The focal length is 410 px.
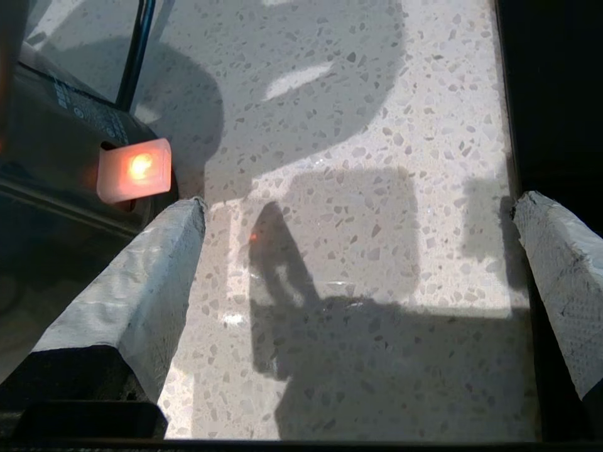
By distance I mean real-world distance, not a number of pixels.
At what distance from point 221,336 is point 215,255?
0.103ft

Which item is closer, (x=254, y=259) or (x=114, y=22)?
(x=254, y=259)

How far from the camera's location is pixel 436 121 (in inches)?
5.78

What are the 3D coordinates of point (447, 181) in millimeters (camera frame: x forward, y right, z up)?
(140, 51, 16)

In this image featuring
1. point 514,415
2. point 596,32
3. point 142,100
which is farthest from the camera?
point 142,100

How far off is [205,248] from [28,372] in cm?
9.5

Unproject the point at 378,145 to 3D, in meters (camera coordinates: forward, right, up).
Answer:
(0.152, 0.029, 0.030)

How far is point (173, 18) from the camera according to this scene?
208 mm

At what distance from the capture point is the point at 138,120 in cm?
19.6

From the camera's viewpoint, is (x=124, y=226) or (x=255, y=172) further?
(x=255, y=172)

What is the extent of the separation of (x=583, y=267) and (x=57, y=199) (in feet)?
0.44

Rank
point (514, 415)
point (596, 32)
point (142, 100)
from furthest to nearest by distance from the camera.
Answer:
point (142, 100) → point (596, 32) → point (514, 415)

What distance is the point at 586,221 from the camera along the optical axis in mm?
119

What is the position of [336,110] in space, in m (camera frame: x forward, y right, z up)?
(0.163, 0.014, 0.046)

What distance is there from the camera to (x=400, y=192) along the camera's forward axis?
0.475 feet

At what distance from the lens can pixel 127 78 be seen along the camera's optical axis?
7.95 inches

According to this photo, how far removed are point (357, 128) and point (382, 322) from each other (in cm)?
7.4

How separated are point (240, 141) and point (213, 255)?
49 mm

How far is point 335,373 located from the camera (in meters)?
0.14

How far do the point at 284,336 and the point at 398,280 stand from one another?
0.04 metres

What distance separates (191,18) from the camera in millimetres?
204

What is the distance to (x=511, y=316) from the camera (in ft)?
0.40

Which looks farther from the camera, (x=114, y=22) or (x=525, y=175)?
(x=114, y=22)
